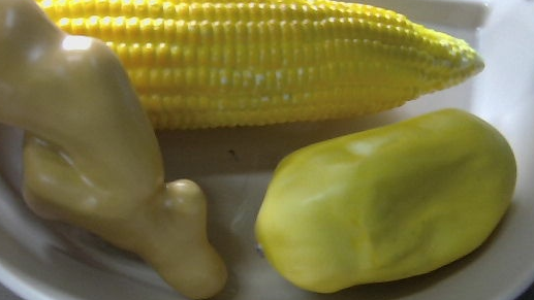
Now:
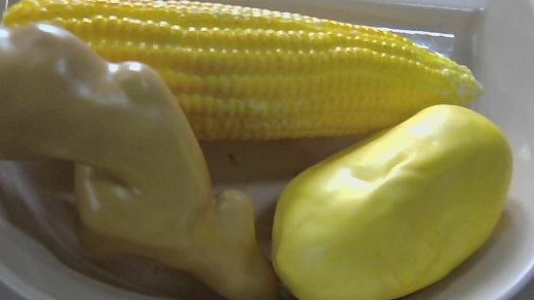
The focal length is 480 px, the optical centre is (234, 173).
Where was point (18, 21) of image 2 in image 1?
out of view
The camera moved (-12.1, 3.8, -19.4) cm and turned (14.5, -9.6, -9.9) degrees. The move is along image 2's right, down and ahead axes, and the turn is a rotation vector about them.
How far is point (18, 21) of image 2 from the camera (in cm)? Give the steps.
In image 1: out of view, so can't triangulate
Estimated depth ~ 15.2 cm
